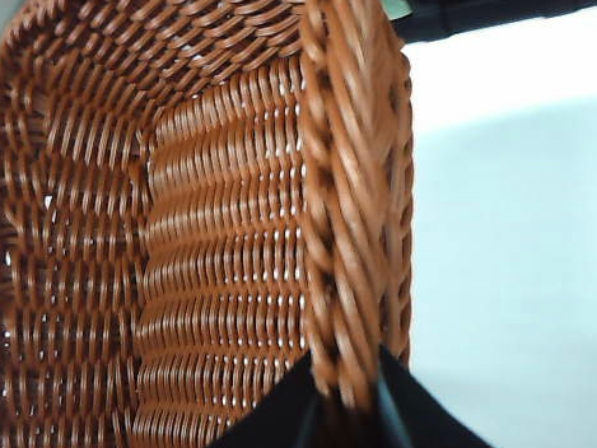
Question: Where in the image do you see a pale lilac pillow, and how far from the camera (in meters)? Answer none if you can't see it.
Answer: none

Question: how far the basket at (173, 265) from the spot at pixel (217, 194)
Measure in meters. Answer none if you can't see it.
Answer: About 0.038 m.

